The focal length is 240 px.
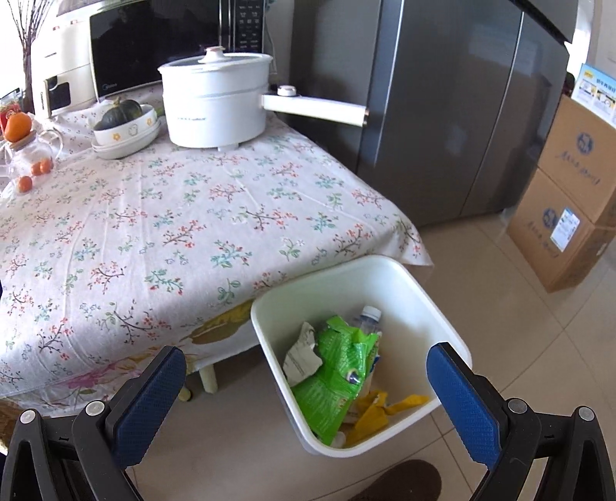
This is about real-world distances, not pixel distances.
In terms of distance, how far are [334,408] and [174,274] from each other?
224mm

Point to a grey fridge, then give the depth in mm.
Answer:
(442,108), 511 mm

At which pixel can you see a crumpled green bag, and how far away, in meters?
(334, 370), 0.303 meters

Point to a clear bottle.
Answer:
(365,318)

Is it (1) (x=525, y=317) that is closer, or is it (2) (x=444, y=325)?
(2) (x=444, y=325)

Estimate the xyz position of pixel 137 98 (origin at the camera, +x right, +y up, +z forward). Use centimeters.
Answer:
(-44.3, 41.3, 53.4)

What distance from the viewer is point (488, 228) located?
0.883 m

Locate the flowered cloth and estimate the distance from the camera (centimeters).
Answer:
(154,239), 30.9 centimeters

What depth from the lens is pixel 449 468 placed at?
1.204 ft

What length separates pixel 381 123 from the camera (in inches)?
19.67

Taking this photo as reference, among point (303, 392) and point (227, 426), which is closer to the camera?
point (303, 392)

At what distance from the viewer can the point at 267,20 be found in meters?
0.677

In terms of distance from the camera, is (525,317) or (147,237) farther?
(525,317)

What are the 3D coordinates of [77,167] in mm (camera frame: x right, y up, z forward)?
(-531, 207, 450)

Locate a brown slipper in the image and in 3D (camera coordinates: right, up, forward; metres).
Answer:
(400,482), at (0.151, -0.368, 0.327)

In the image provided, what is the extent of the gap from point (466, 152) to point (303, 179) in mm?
519

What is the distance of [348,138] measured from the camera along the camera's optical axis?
0.629 metres

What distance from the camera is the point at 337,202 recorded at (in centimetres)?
38.3

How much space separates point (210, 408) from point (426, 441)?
0.418 metres

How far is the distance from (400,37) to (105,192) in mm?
594

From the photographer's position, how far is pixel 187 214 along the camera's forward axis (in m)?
0.346

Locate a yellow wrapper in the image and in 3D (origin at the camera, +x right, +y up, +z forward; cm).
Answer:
[380,411], at (10.0, -21.2, 33.4)

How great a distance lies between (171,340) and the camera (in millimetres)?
282
